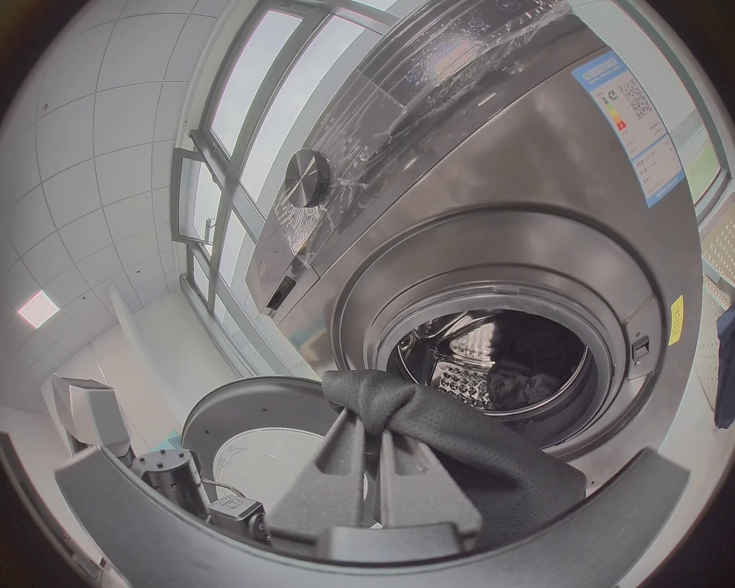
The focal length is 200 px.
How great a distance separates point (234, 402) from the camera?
0.262m

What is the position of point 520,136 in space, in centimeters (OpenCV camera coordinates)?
(9.9, -10.2, 8.6)

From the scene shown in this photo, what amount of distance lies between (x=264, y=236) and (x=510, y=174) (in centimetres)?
29.8

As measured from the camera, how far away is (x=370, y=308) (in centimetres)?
24.2

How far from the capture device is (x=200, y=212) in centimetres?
187.9

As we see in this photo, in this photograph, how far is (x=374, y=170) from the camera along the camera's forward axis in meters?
0.144

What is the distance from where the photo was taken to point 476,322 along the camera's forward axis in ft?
1.564

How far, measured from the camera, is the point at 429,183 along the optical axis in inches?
5.24

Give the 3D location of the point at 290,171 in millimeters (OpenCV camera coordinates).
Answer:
(-78, -125, 176)

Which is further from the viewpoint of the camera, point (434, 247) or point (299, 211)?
point (299, 211)

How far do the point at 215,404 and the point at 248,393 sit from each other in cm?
6.9

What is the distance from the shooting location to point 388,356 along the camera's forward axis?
0.843ft

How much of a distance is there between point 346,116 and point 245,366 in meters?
3.921

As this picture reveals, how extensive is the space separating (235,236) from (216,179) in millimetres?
581

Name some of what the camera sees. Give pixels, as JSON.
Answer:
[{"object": "blue cloth", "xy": [723, 374]}]

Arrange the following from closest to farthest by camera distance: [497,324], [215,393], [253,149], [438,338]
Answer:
[215,393] < [497,324] < [438,338] < [253,149]

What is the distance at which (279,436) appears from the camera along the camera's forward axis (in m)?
0.268

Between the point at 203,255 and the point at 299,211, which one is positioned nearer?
the point at 299,211
